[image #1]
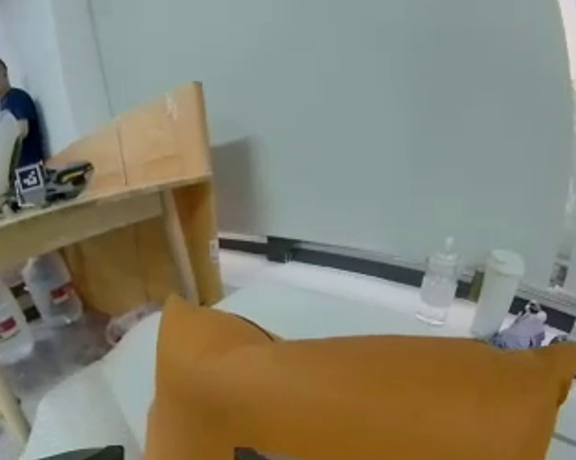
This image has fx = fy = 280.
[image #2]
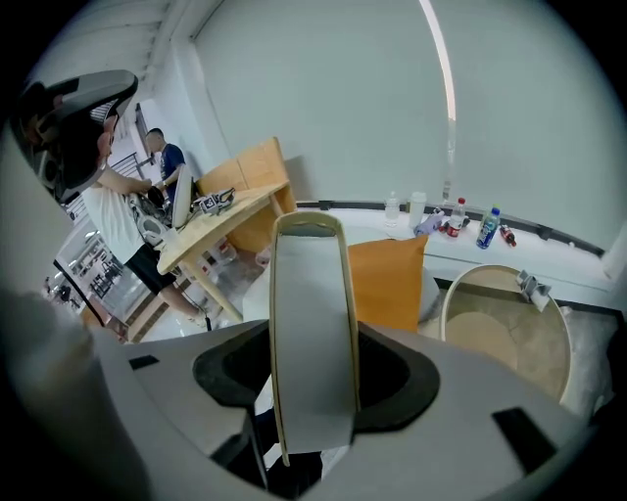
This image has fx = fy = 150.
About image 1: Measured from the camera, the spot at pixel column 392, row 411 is 0.20 m away.
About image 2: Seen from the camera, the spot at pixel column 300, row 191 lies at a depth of 1.12 m.
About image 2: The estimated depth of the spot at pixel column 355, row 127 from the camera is 0.65 m.
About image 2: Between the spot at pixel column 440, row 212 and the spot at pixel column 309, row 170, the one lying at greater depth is the spot at pixel column 309, row 170.
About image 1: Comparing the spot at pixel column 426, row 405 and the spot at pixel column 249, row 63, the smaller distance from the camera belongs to the spot at pixel column 426, row 405.
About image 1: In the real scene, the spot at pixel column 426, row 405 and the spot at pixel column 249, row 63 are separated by 0.96 m, point to point.
